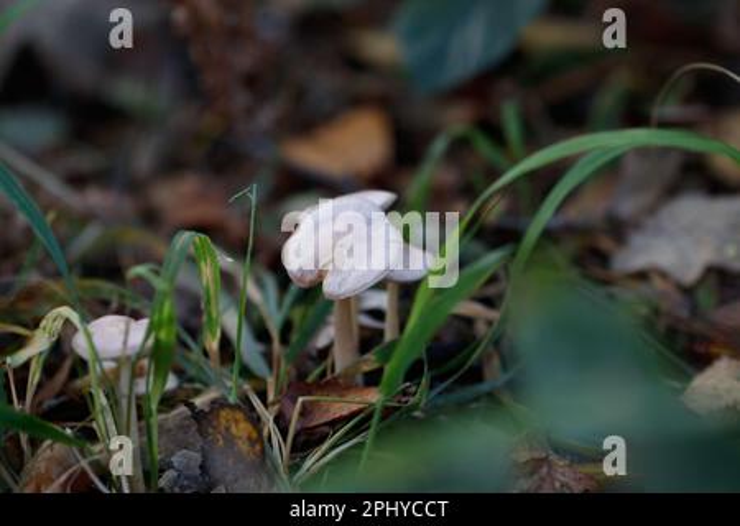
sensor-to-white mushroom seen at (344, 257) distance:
38 cm
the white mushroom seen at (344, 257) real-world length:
5 cm
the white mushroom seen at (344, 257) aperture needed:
3 cm
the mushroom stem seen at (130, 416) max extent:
4 cm
